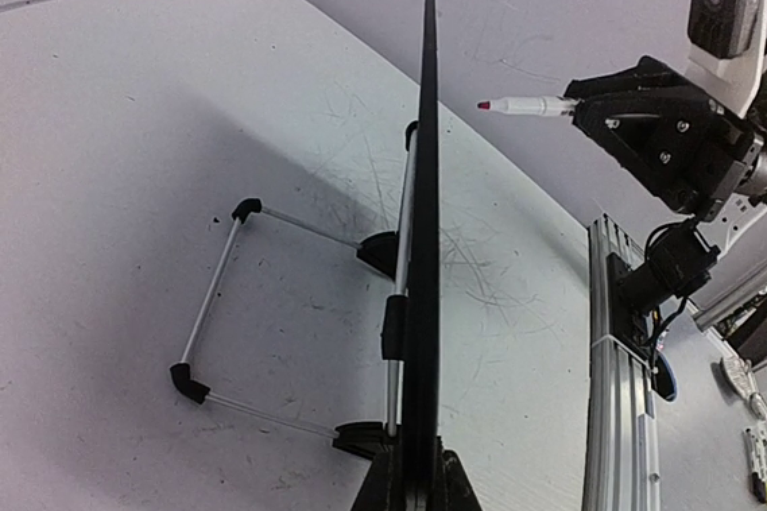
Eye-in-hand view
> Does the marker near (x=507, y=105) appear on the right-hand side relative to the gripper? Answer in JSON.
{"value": true}
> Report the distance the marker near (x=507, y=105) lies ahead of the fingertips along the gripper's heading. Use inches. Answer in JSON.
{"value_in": 6.1}
